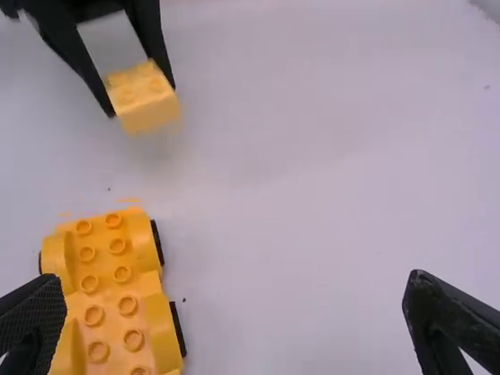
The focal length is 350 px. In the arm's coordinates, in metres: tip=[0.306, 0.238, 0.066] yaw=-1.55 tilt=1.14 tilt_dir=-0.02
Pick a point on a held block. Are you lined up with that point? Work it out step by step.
Held block: pixel (142, 98)
Going straight down, the gripper lands at: (217, 365)
Error right in the picture: about -0.045 m
Error up in the picture: about 0.110 m
Picture right, in the arm's axes = (cos(yaw), sin(yaw)) = (cos(-1.55), sin(-1.55)) = (0.021, -1.000)
Picture up, in the arm's axes = (-sin(yaw), cos(yaw)) = (1.000, 0.021)
Move = error right * picture right + error up * picture up = -0.045 * (0.021, -1.000) + 0.110 * (1.000, 0.021) = (0.109, 0.047) m
Goal = tip + move = (0.306, 0.238) + (0.109, 0.047) = (0.415, 0.285) m
Length of the move = sqrt(0.109^2 + 0.047^2) = 0.119 m
Lined up (within 0.02 m)? 0.119 >= 0.02, so no
